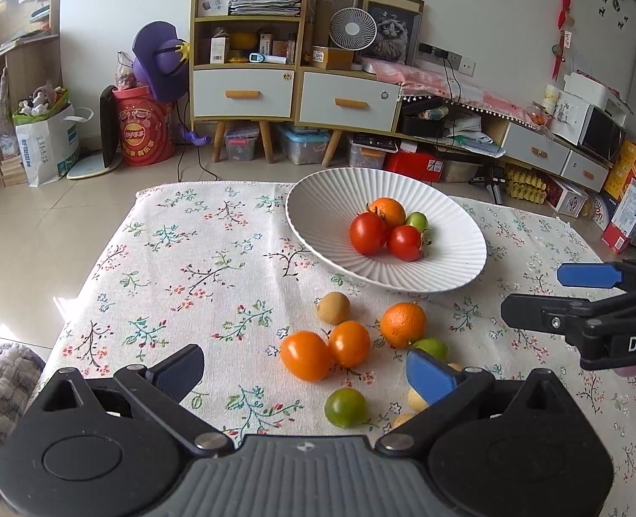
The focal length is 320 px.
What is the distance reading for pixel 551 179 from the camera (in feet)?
4.470

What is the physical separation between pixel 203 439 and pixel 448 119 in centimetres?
135.1

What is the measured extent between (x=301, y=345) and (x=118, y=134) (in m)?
1.288

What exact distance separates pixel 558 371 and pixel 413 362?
0.755 ft

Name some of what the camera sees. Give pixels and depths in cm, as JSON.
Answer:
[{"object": "white ribbed bowl", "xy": [450, 257], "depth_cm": 29.5}, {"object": "green fruit", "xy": [417, 219], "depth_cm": 31.6}]

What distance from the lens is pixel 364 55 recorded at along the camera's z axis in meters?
1.105

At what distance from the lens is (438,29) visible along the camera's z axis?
1.063 metres

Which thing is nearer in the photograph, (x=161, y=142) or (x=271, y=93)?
(x=271, y=93)

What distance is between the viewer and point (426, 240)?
1.076 ft

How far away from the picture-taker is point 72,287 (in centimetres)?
63.4

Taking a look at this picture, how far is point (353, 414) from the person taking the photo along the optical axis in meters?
0.174

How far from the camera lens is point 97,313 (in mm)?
219

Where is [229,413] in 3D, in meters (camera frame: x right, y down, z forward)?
(-0.056, 0.099, 0.180)

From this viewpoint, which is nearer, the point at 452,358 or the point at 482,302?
the point at 452,358

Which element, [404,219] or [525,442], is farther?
[404,219]

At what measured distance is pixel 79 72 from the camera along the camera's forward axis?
96.4cm

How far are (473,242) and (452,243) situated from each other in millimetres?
22

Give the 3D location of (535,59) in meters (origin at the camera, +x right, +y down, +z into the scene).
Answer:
(1.133, -1.050, 1.099)
